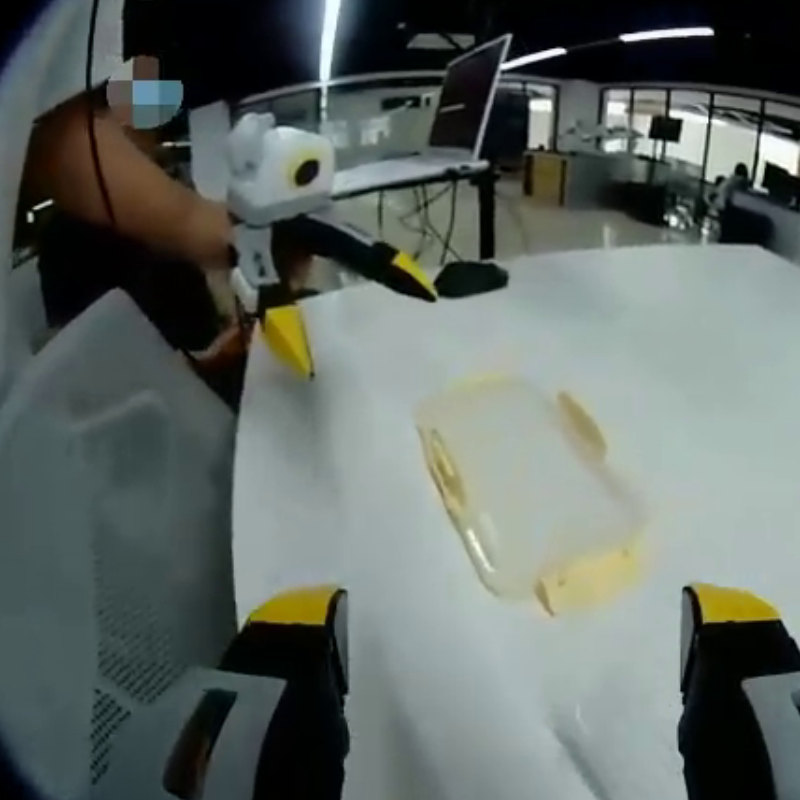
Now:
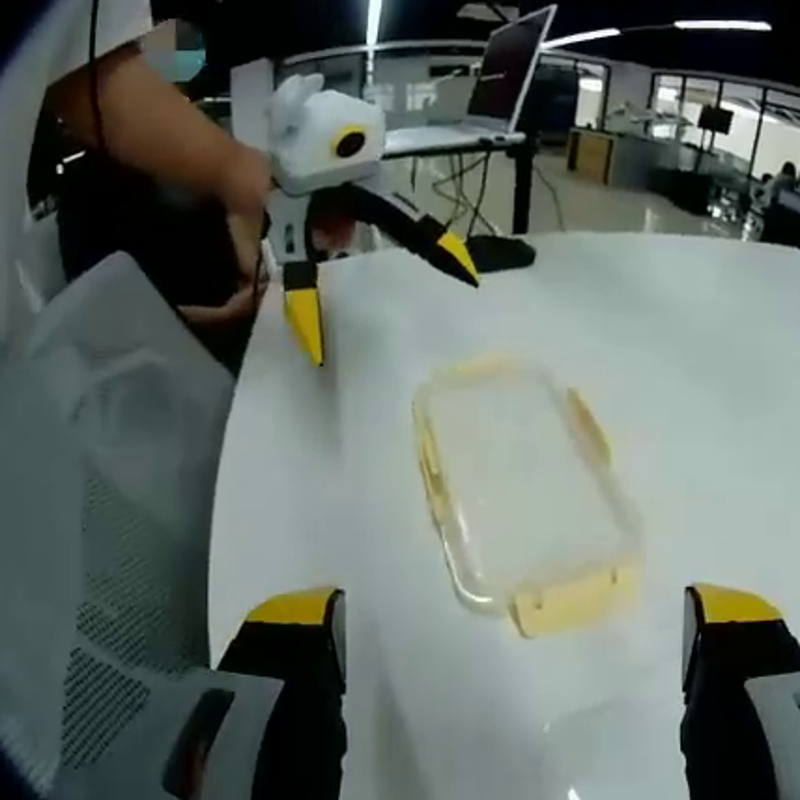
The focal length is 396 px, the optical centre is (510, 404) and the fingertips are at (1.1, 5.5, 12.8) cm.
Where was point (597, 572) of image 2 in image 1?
[610, 550]
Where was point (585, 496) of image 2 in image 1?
[588, 485]
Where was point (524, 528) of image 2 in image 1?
[537, 516]
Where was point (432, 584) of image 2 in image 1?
[454, 574]
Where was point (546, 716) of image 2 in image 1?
[570, 688]
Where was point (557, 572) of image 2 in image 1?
[574, 553]
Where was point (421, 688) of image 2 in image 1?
[436, 683]
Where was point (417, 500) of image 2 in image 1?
[432, 502]
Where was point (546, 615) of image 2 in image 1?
[568, 591]
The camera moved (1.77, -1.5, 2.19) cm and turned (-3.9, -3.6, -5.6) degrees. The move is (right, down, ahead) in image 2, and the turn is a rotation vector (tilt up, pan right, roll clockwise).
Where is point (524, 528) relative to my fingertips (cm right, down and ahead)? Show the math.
In image 1: (537, 516)
Lens distortion: small
With the camera's turn undone = (537, 516) rotated by (3.9, 3.6, 5.6) degrees = (552, 491)
Disparity in y = 491 - 528 = -37 px
Pixels from centre = 491 - 404 = 87 px
Depth = (focal length * move down - pixels from centre * move ahead) / disparity = (396 * (-1.5) - 87 * 2.19) / (-37) = (-594 - 190.53) / (-37) = -784.53 / (-37) = 21.2 cm
Right of the camera: about 0.8 cm
Down from the camera: about 6.9 cm
Offset = (right, down, depth) - fingertips = (0.8, 6.9, 21.2) - (1.1, 5.5, 12.8) = (-0.3, 1.4, 8.4) cm
Would closing now pinch that exact spot? no
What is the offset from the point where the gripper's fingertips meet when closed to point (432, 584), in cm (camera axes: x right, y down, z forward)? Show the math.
In image 1: (454, 574)
Lens distortion: significant, but it mostly cancels in the depth
With the camera's turn undone = (454, 574) rotated by (3.9, 3.6, 5.6) degrees = (466, 537)
Disparity in y = 537 - 584 = -47 px
Pixels from centre = 537 - 404 = 133 px
Depth = (focal length * move down - pixels from centre * move ahead) / disparity = (396 * (-1.5) - 133 * 2.19) / (-47) = (-594 - 291.27) / (-47) = -885.27 / (-47) = 18.8 cm
Right of the camera: about -4.0 cm
Down from the camera: about 9.3 cm
Offset = (right, down, depth) - fingertips = (-4.0, 9.3, 18.8) - (1.1, 5.5, 12.8) = (-5.1, 3.8, 6.0) cm
Would closing now pinch that exact spot? no
